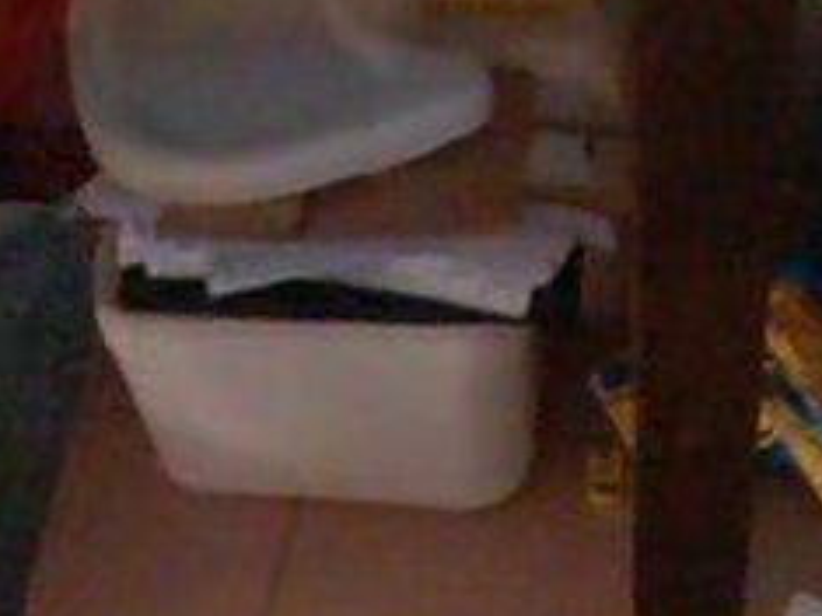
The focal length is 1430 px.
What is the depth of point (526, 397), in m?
0.951
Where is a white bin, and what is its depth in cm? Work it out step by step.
Pixel: (379, 414)
Edge pixels: (117, 357), (532, 440)
Apparent size = sqrt((532 - 117)**2 + (440 - 357)**2) = 423 px
Physical size ~ 28.8 cm
Distance = focal length * physical size / apparent size = 1430 * 28.8 / 423 = 97.4 cm
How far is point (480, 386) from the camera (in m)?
0.926
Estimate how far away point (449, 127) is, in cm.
94.1
